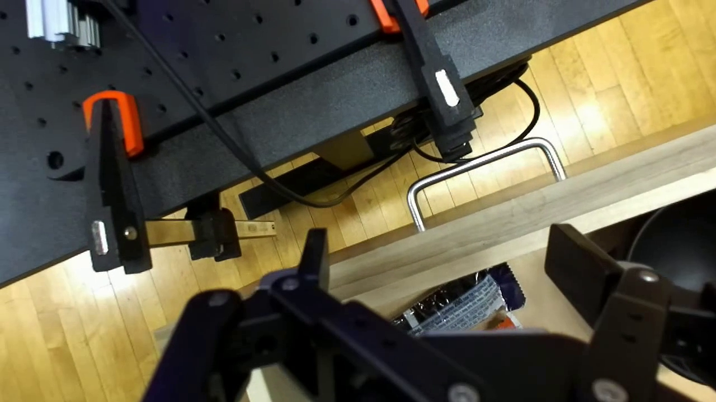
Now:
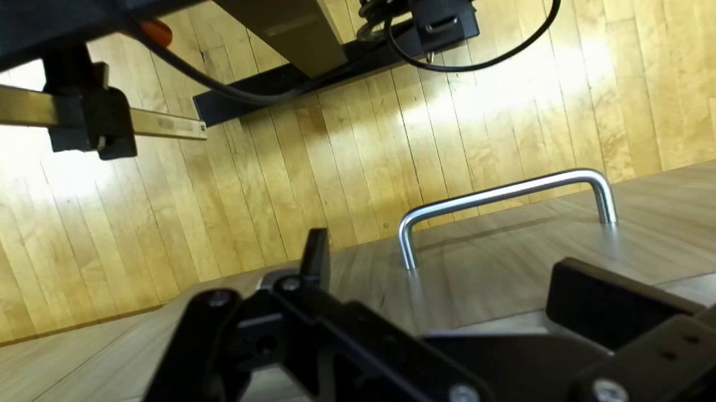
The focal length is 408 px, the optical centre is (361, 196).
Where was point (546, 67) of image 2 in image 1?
[548, 135]
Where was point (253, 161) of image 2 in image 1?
[292, 245]
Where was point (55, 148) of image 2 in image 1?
[193, 257]
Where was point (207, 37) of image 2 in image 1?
hidden
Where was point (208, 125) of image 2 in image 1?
[253, 218]
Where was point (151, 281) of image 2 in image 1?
hidden
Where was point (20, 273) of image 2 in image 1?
[83, 372]
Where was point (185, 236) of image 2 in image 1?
hidden
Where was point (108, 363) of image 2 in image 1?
out of view
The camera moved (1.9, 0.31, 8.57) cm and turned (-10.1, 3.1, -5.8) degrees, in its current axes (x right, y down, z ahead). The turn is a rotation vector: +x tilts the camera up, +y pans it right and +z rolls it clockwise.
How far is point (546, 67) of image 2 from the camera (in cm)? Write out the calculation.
Match in image 1: (548, 135)
Lens distortion: small
Corrected for the turn = (548, 135) rotated by (10.1, -3.1, 5.8) degrees = (537, 80)
Shift in y = 80 - 67 = 13 px
Pixels from centre = 80 - 196 = -116 px
Depth = (focal length × move down - pixels from centre × move ahead) / shift = (408 × 0.31 - (-116) × 8.57) / 13 = (126.48 - (-994.12)) / 13 = 1120.6 / 13 = 86.2 cm
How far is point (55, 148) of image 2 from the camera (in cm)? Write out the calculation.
Match in image 1: (193, 257)
Lens distortion: small
Corrected for the turn = (193, 257) rotated by (10.1, -3.1, 5.8) degrees = (166, 167)
Shift in x = 166 - 55 = 111 px
Pixels from centre = 166 - 361 = -195 px
Depth = (focal length × move right - pixels from centre × move ahead) / shift = (408 × 1.9 - (-195) × 8.57) / 111 = (775.2 - (-1671.15)) / 111 = 2446.35 / 111 = 22.0 cm
